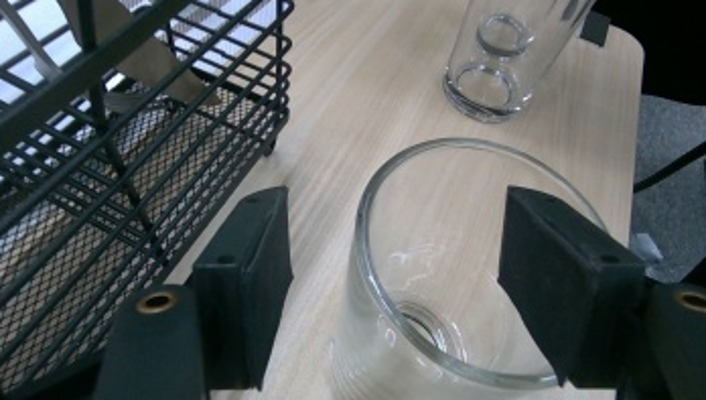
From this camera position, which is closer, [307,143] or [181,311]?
[181,311]

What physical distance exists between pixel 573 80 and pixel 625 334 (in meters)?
0.299

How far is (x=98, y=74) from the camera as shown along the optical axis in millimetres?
93

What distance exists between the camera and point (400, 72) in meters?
0.298

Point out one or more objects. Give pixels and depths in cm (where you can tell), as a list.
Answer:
- drinking glass [441,291]
- table [380,59]: 30.3 cm
- wire basket [86,130]

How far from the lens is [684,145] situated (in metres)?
1.284

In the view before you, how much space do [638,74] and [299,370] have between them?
332mm

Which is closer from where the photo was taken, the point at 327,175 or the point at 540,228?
the point at 540,228

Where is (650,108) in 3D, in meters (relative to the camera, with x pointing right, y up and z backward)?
(0.938, 0.288, -1.352)

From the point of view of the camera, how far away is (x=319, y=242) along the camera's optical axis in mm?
220

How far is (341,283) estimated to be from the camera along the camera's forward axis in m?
0.209

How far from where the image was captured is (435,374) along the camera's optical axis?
0.294ft

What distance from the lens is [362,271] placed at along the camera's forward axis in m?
0.094

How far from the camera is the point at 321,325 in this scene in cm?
19.7

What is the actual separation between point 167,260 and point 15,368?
0.069 metres

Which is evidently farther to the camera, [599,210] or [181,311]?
[599,210]

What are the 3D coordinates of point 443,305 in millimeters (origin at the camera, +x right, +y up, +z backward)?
(40, -46, -193)

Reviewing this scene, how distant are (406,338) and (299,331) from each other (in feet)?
0.384
